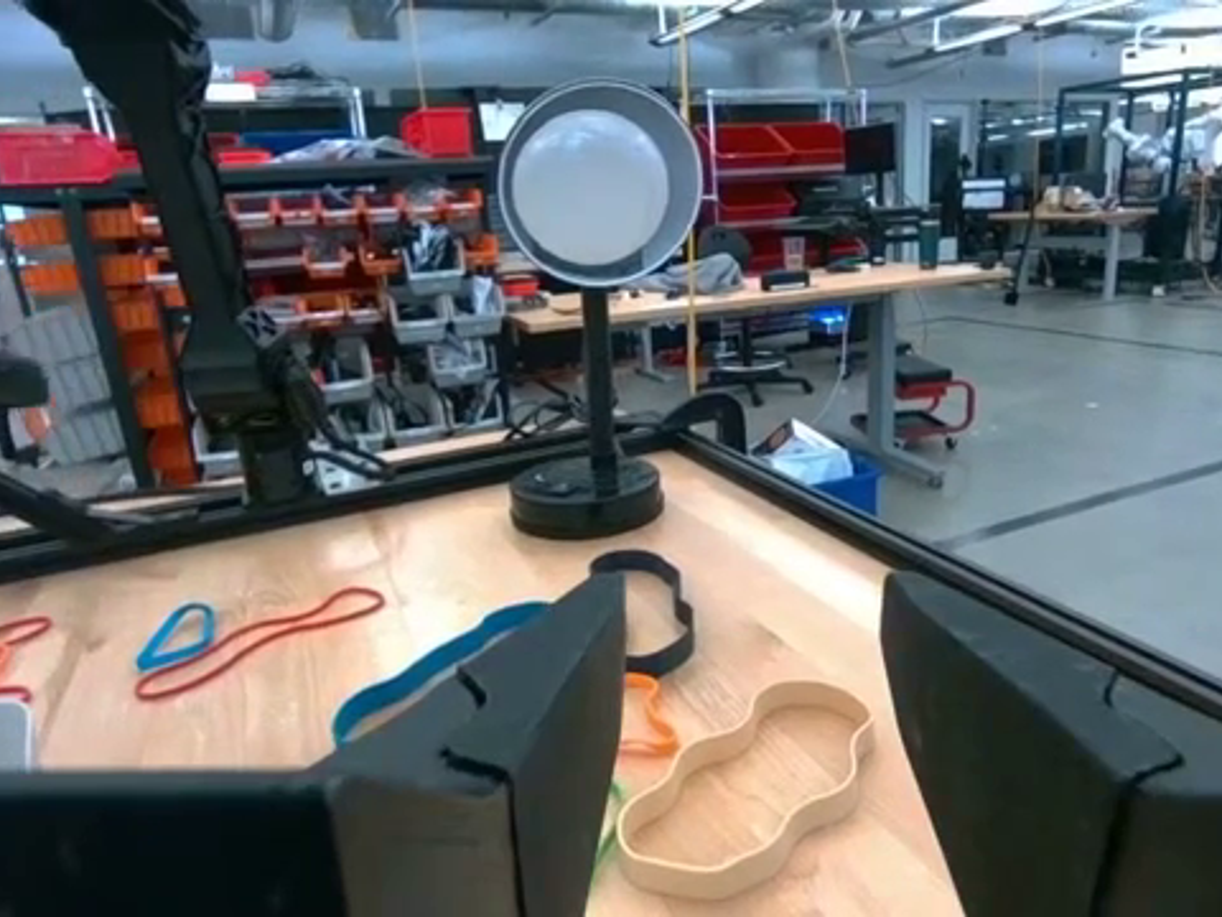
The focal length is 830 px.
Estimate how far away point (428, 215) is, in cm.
211.7
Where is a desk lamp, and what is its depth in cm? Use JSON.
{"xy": [602, 164], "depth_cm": 49.1}
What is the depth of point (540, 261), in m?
0.521
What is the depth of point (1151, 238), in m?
5.233
